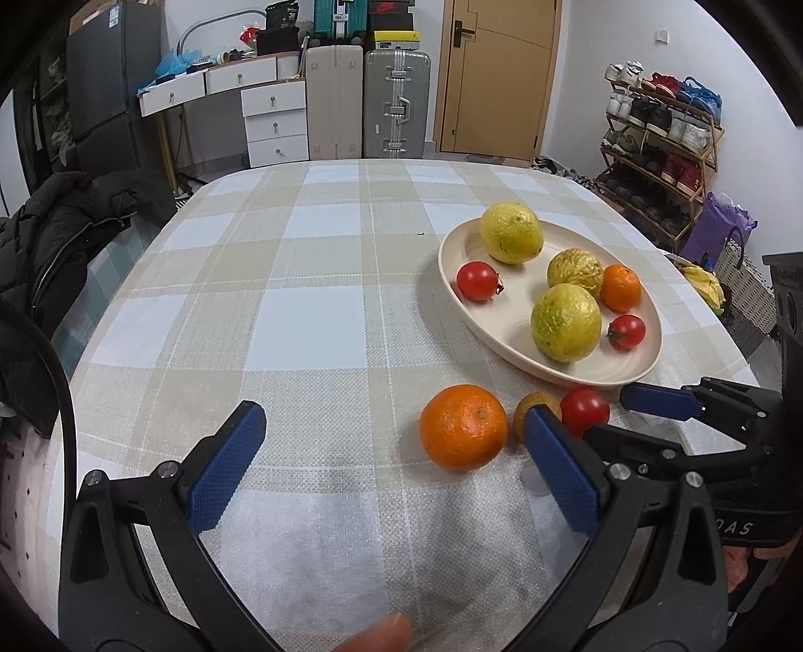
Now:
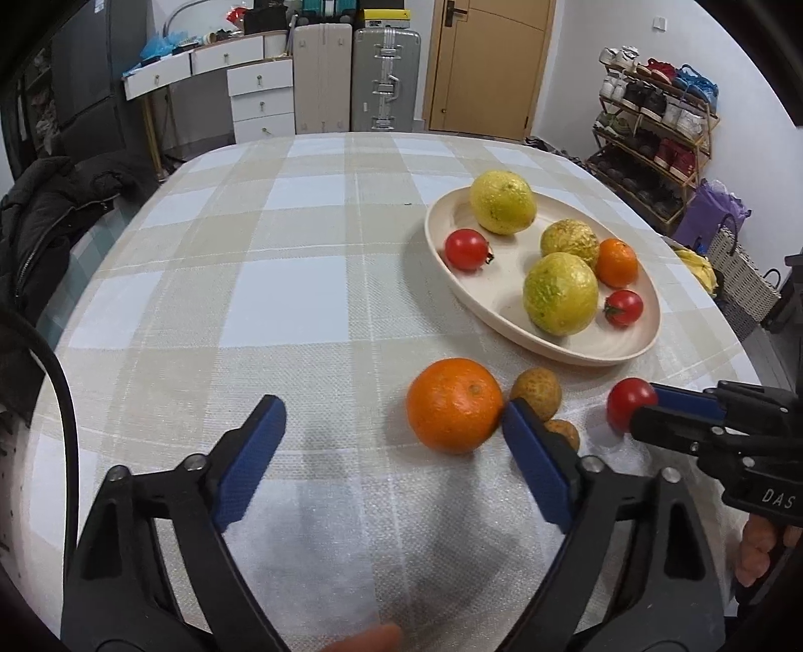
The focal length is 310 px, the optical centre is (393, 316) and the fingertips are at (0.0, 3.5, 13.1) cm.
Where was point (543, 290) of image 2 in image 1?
[549, 321]
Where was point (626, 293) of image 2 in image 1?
[629, 317]
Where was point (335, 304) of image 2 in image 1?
[353, 332]
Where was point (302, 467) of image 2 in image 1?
[323, 481]
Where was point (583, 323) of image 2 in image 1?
[587, 350]
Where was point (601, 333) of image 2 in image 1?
[605, 357]
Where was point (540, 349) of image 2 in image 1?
[546, 375]
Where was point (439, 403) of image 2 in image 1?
[448, 426]
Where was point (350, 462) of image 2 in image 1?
[367, 477]
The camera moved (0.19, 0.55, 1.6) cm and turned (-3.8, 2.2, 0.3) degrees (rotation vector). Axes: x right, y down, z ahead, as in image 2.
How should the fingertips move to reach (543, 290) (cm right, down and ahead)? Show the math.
Match in image 1: (549, 321)
Lens distortion: too large to triangulate
Estimated depth ~ 17.8 cm
Right of the camera ~ 9.4 cm
Down from the camera ~ -1.6 cm
From the fingertips = (right, down, depth) - fingertips = (9.4, -1.6, 17.8) - (0.0, 3.5, 13.1) = (9.4, -5.1, 4.7) cm
Between the fingers? no
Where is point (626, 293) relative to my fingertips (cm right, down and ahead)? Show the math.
Match in image 1: (629, 317)
Lens distortion: too large to triangulate
Estimated depth ~ 20.4 cm
Right of the camera ~ 19.5 cm
Down from the camera ~ -1.9 cm
From the fingertips = (right, down, depth) - fingertips = (19.5, -1.9, 20.4) - (0.0, 3.5, 13.1) = (19.5, -5.4, 7.3) cm
Between the fingers? no
